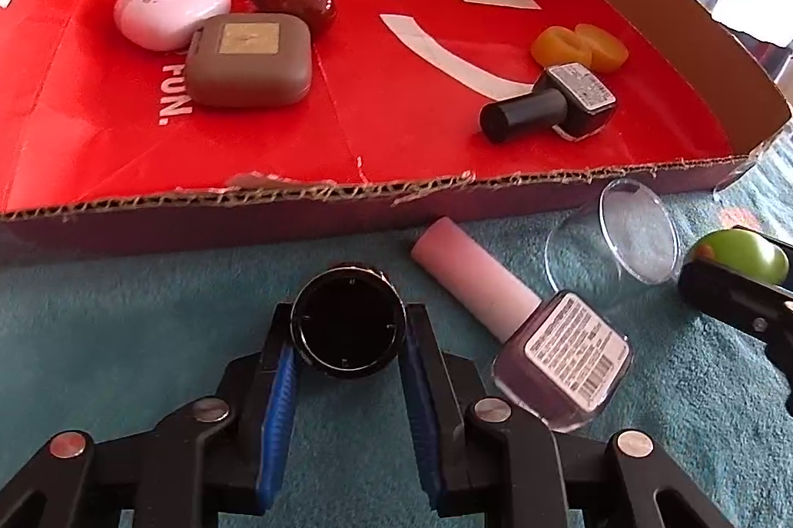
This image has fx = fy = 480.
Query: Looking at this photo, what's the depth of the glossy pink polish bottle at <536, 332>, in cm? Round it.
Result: approx. 12cm
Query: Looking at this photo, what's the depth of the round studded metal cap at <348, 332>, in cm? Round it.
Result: approx. 11cm
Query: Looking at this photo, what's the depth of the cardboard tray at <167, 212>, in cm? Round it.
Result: approx. 10cm
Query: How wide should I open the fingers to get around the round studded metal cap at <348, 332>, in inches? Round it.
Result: approx. 1in
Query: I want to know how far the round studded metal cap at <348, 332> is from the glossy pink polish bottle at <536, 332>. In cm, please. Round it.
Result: approx. 6cm
